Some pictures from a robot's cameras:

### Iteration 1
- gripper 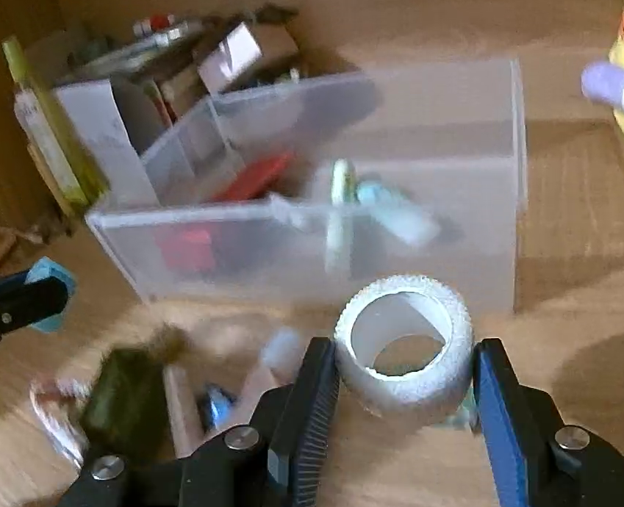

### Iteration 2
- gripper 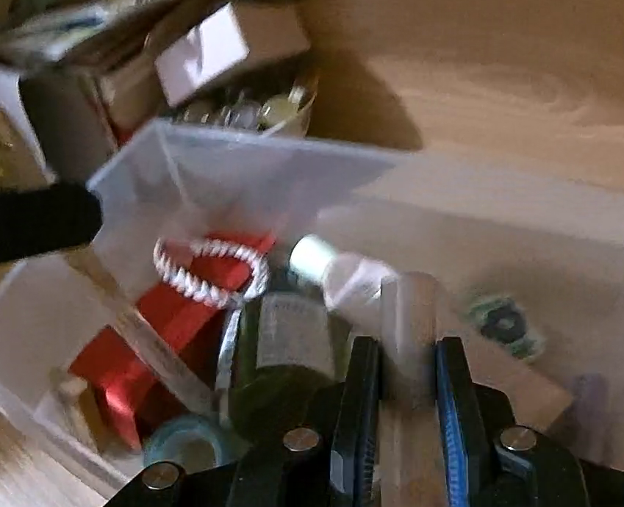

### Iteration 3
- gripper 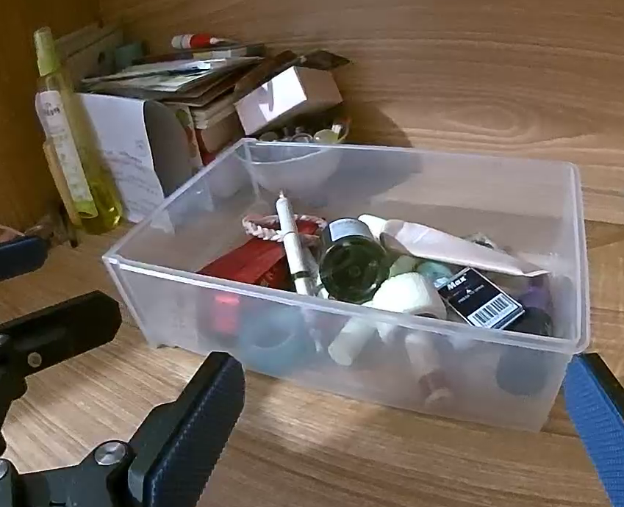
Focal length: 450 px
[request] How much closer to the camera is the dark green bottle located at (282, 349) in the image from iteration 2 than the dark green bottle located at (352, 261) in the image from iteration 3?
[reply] 110 millimeters
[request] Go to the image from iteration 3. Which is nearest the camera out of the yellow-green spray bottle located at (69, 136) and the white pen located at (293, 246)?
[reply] the white pen
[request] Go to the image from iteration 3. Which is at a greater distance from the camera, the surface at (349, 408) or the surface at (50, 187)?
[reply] the surface at (50, 187)
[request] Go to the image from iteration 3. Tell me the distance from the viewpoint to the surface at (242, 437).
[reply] 230 millimeters
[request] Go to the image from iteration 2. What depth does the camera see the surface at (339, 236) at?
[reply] 226 millimeters
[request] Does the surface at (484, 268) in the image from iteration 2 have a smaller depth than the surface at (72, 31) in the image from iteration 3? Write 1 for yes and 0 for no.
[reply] 1
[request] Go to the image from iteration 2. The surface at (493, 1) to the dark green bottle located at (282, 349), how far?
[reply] 209 millimeters
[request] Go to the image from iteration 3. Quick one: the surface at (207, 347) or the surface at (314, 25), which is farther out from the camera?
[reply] the surface at (314, 25)
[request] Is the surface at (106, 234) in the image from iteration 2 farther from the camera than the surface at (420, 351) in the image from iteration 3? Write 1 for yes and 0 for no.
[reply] 1
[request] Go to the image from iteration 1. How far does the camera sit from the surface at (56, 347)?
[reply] 313 millimeters
